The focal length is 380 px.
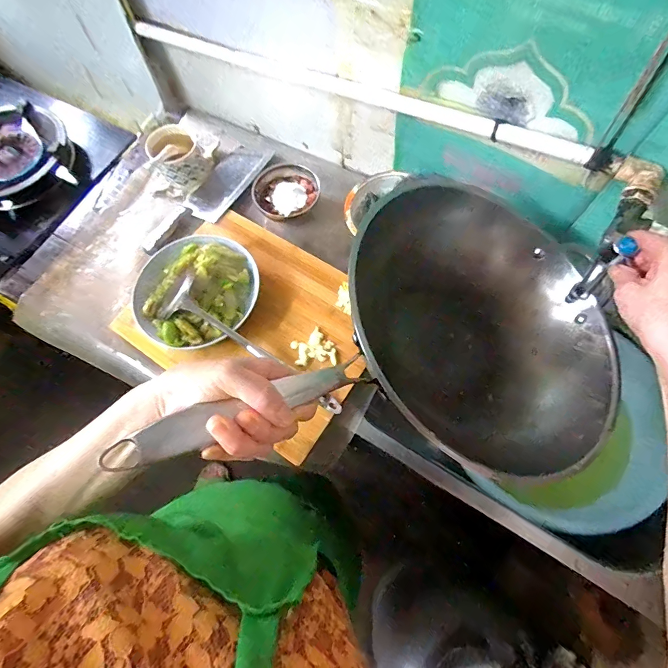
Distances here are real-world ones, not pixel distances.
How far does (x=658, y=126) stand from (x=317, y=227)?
44.8cm

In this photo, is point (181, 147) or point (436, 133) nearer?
point (436, 133)

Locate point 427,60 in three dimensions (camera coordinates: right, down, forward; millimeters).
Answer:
(116, -339, 474)

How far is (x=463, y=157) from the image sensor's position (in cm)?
54.9

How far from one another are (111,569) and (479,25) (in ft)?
1.91

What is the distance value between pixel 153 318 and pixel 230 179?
301 millimetres

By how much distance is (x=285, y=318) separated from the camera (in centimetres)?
58.8

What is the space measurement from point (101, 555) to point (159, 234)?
22.06 inches

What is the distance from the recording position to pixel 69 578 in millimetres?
209

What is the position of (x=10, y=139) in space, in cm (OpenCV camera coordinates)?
(-66.0, -39.8, 78.0)

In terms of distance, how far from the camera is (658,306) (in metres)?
0.30

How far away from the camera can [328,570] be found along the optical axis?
383 millimetres

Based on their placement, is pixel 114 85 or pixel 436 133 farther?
pixel 114 85

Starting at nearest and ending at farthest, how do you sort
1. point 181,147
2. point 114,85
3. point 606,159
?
point 606,159
point 181,147
point 114,85

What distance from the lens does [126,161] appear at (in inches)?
29.72

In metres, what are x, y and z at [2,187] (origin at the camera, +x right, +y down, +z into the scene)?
(-0.607, -0.269, 0.701)

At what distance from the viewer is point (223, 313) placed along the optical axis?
55.2 centimetres

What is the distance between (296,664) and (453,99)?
0.59 meters

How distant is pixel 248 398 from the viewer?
25.9cm

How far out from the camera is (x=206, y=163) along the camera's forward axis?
705mm

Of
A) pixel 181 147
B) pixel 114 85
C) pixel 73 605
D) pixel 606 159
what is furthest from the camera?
pixel 114 85

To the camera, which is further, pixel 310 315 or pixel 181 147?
pixel 181 147

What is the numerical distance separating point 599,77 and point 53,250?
0.84 metres
